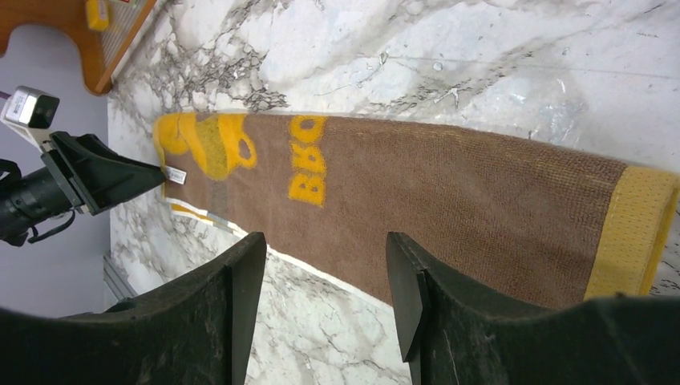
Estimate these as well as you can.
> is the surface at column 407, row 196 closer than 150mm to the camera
No.
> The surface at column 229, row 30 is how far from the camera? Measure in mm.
About 352mm from the camera.
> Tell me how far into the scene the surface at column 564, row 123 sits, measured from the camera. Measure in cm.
16.5cm.
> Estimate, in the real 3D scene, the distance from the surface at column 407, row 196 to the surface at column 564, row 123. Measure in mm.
About 91mm apart.
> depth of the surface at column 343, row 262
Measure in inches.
It's about 10.3in away.
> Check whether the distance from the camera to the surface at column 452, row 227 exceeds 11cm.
Yes.
